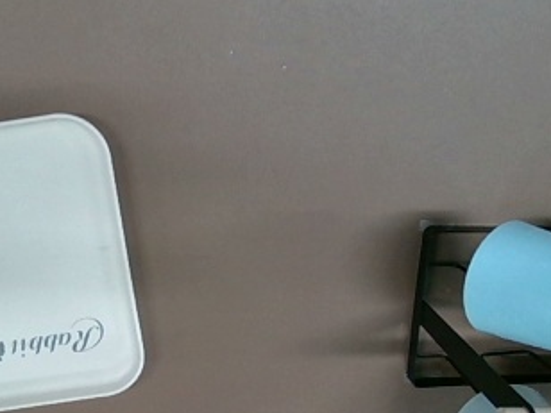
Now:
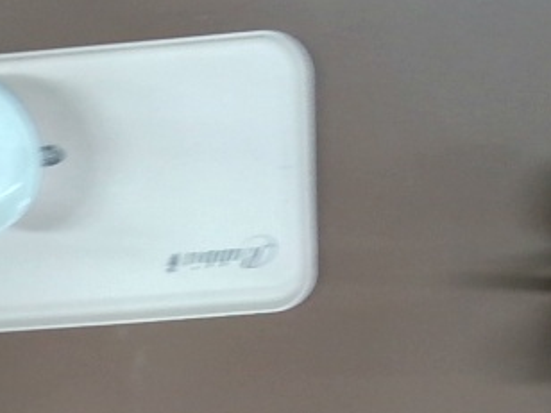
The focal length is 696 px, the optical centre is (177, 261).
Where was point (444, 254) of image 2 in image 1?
[279, 325]
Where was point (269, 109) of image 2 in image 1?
[76, 191]
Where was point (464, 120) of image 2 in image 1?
[279, 190]
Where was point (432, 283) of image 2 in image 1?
[270, 354]
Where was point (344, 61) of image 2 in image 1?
[148, 138]
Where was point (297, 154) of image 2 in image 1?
[112, 234]
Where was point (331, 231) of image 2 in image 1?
[159, 309]
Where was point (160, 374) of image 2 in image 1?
out of view
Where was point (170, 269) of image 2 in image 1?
out of view
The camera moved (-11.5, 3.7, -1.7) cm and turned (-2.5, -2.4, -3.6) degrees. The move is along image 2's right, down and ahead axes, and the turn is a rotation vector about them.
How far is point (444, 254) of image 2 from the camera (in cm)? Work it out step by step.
Match in image 1: (279, 325)
Lens distortion: small
Corrected for the turn = (279, 325) rotated by (2.5, 2.4, 3.6) degrees = (305, 302)
Parallax in x = 305 - 444 = -139 px
Pixels from centre = 305 - 177 = 128 px
Depth = (focal length * move right - pixels from centre * move ahead) / parallax = (696 * (-11.5) - 128 * (-1.7)) / (-139) = (-8004 - (-217.6)) / (-139) = -7786.4 / (-139) = 56.0 cm
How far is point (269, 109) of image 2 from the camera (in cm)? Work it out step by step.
Match in image 1: (76, 191)
Lens distortion: small
Corrected for the turn = (76, 191) rotated by (2.5, 2.4, 3.6) degrees = (111, 155)
Parallax in x = 111 - 269 = -158 px
Pixels from centre = 111 - 177 = -66 px
Depth = (focal length * move right - pixels from centre * move ahead) / parallax = (696 * (-11.5) - (-66) * (-1.7)) / (-158) = (-8004 - 112.2) / (-158) = -8116.2 / (-158) = 51.4 cm
